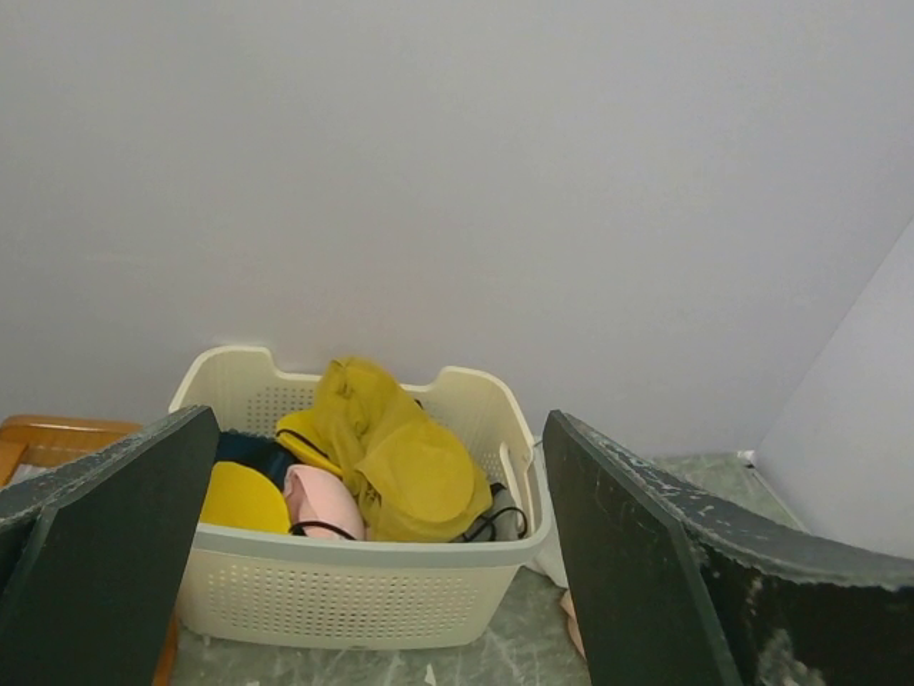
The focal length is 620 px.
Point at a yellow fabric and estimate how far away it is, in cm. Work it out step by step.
Pixel: (412, 475)
Opposite edges: (347, 487), (431, 420)
Span in pixels = sqrt((431 - 347)^2 + (487 - 420)^2) = 107 px
Actual span ≈ 12.6 cm
Depth = focal length * actual span / span in pixels = 620 * 12.6 / 107 = 73.0 cm
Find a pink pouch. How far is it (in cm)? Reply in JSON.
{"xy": [319, 499], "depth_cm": 60.8}
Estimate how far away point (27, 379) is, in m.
0.683
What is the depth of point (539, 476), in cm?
62.7
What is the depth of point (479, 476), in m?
0.691
